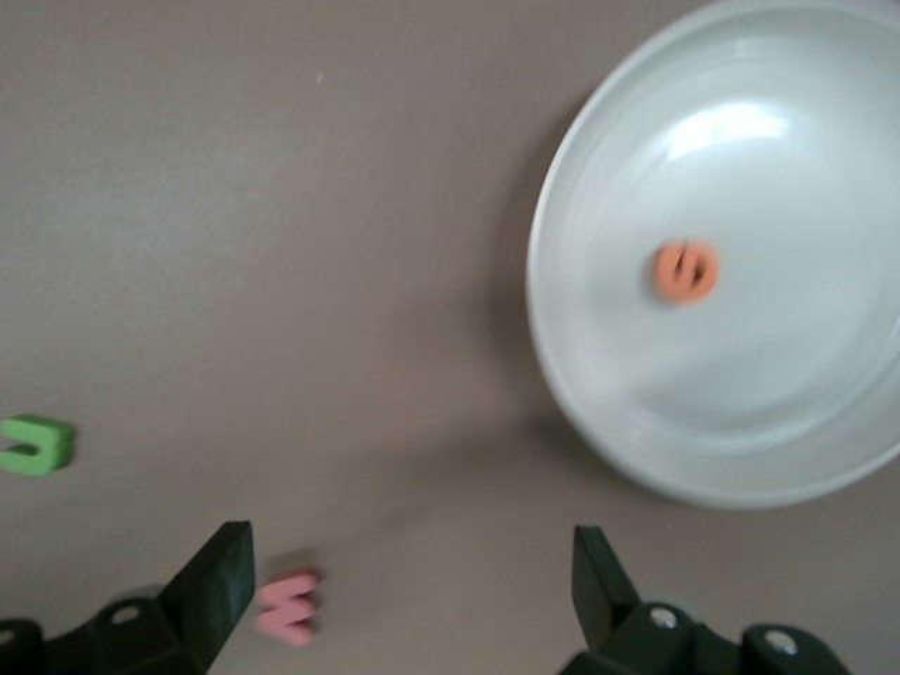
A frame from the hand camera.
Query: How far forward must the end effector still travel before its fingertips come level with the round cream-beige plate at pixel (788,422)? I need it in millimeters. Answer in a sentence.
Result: Along the tool axis, the round cream-beige plate at pixel (788,422) sits beyond the tool tip by 82 millimeters.
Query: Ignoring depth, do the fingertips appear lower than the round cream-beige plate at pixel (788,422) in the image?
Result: Yes.
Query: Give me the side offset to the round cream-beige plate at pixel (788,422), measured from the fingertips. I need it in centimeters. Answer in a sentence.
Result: Centering the tool tip on the round cream-beige plate at pixel (788,422) calls for a sideways translation of 16.4 centimeters right.
